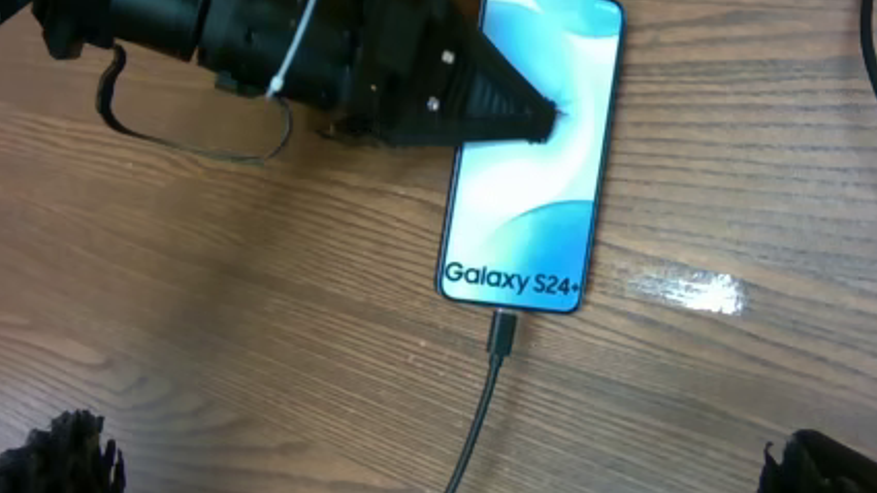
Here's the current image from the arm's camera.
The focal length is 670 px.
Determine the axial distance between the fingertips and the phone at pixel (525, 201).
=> 22.4 centimeters from the fingertips.
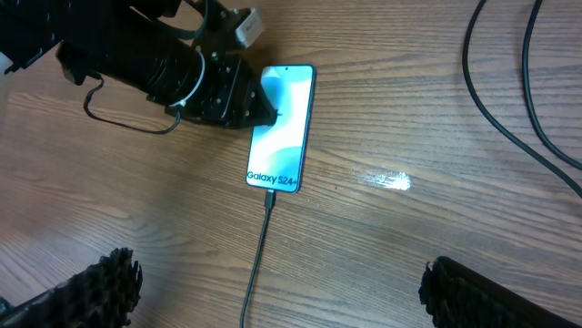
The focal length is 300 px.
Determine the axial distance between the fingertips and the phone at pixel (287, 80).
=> 30.9 centimeters from the fingertips.
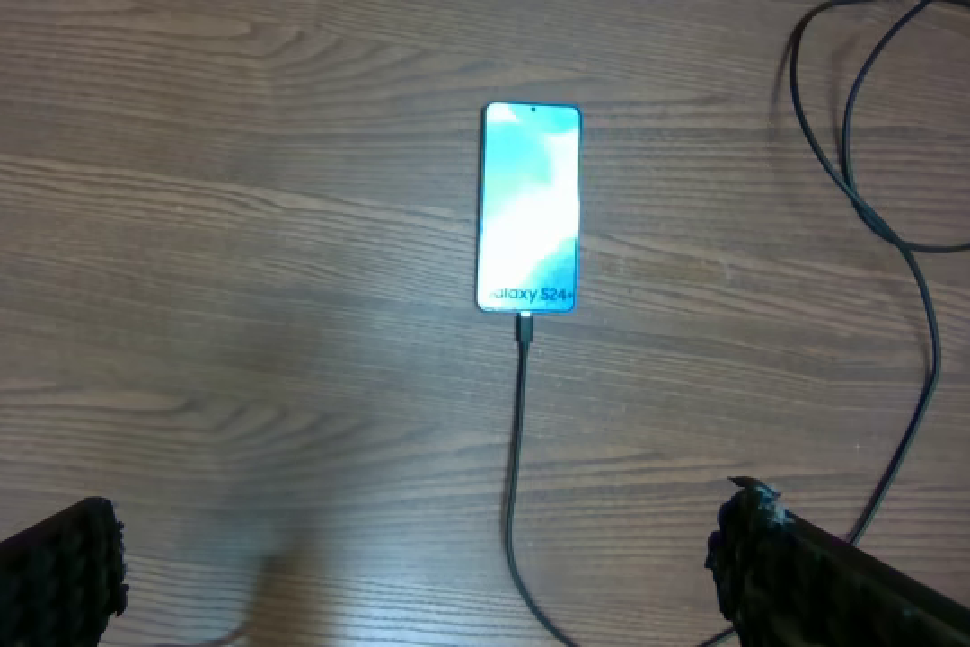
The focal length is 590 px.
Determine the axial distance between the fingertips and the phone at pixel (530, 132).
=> 38.8 centimeters from the fingertips.
